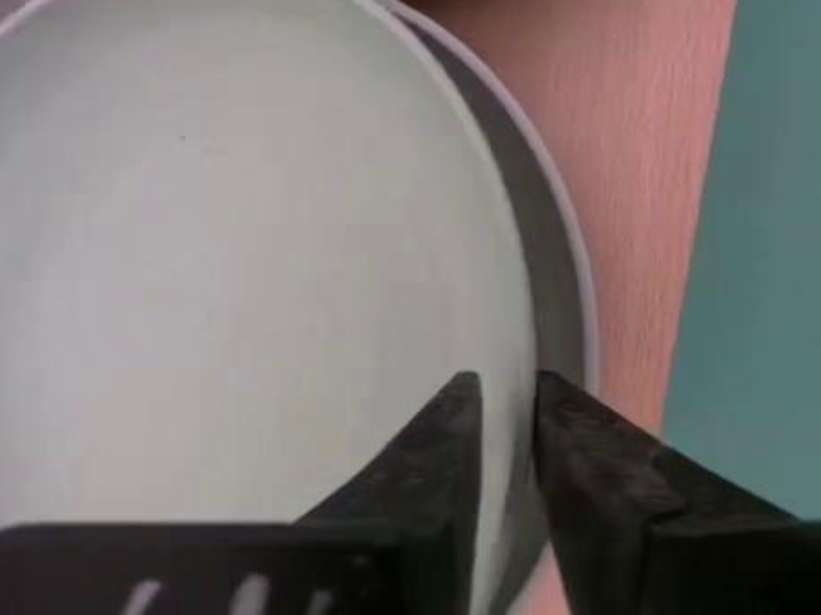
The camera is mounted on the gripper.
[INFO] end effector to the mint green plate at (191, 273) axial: 0.066 meters
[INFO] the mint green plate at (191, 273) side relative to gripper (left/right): Left
